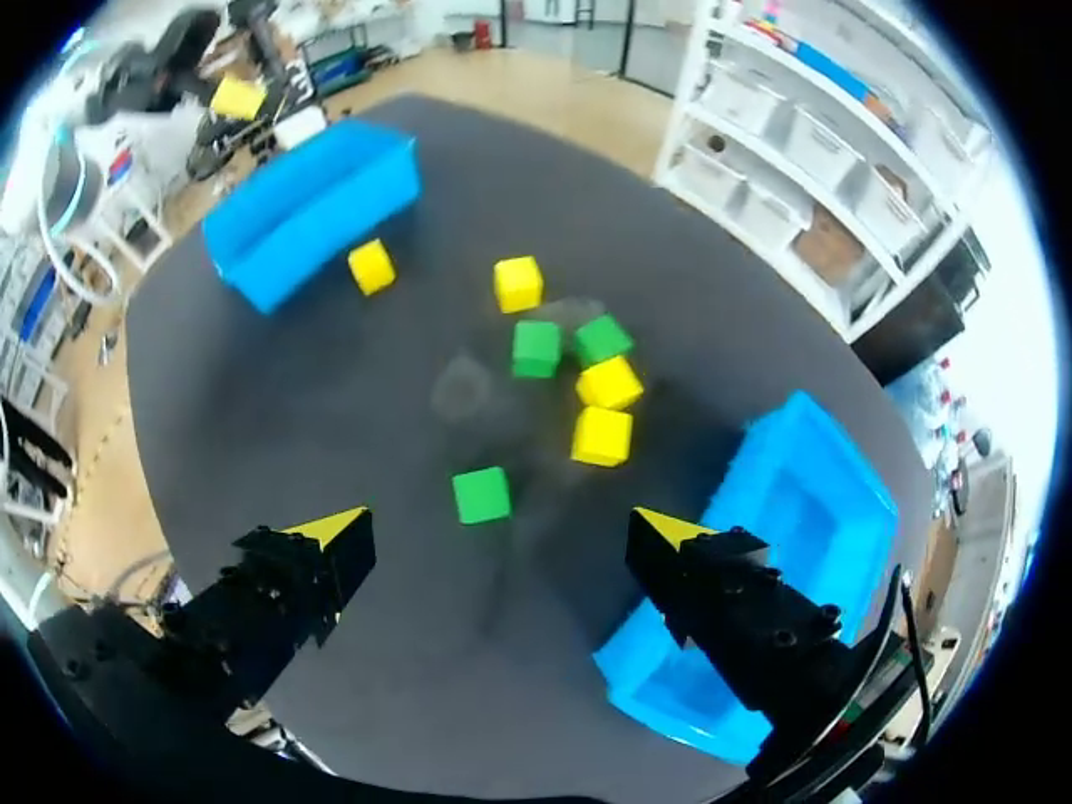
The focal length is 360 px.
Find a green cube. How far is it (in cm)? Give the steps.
Pixel: (481, 493)
Endpoints: (456, 501), (508, 490)
Span in the image = √((508 − 456)² + (501 − 490)²) = 53 px
True span ≈ 3.2 cm
Distance = focal length × true span / span in the image = 360 × 3.2 / 53 = 21.7 cm
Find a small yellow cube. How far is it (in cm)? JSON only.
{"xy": [371, 260], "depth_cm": 27.5}
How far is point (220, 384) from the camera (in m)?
0.27
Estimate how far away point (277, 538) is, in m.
0.07
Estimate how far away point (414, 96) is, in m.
0.50
